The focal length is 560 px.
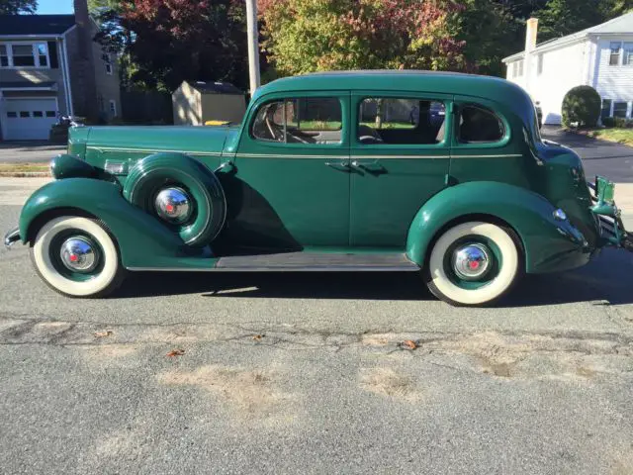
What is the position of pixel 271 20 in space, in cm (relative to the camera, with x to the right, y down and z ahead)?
(-153, -740, 1903)

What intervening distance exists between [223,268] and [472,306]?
7.11 feet

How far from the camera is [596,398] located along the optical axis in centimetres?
336

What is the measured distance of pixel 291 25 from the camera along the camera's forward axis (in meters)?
17.0

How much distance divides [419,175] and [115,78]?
37852 millimetres

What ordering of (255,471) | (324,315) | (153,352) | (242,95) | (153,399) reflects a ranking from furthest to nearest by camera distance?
(242,95) > (324,315) > (153,352) > (153,399) > (255,471)

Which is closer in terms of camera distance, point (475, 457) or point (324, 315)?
point (475, 457)

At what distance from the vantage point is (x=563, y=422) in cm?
311

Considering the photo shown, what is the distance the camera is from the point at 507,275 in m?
4.77

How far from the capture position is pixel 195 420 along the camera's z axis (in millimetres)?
3111

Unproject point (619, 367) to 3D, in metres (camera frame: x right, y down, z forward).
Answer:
(2.03, 0.87, 3.75)

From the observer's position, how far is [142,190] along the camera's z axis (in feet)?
15.8

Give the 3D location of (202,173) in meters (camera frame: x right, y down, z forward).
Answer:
(-0.96, -0.54, 4.71)

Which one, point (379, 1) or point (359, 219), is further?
point (379, 1)

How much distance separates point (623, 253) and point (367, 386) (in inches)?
186

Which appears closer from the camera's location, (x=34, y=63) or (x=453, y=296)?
(x=453, y=296)

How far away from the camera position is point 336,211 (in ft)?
16.2

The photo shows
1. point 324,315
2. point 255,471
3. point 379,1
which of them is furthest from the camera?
point 379,1

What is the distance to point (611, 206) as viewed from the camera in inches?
199

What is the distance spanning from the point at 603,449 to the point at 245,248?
10.7 feet

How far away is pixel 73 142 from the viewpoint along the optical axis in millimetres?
5328

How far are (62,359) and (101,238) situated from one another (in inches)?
51.3

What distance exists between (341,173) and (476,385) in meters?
2.14
